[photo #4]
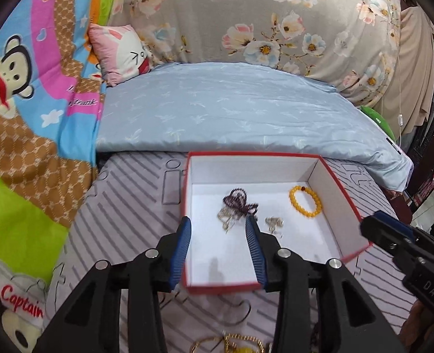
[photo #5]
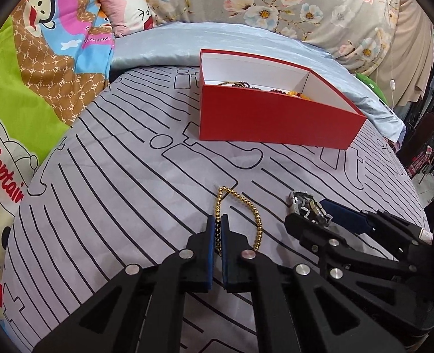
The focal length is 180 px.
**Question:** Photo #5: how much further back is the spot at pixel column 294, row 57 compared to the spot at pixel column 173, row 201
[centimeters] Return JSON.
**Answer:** {"result_cm": 33.9}

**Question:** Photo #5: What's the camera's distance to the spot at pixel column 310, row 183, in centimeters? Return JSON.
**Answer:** {"result_cm": 17.1}

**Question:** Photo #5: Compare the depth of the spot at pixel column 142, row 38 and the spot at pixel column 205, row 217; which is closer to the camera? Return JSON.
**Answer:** {"result": "spot at pixel column 205, row 217"}

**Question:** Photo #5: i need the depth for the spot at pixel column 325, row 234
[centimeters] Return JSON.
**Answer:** {"result_cm": 9.5}

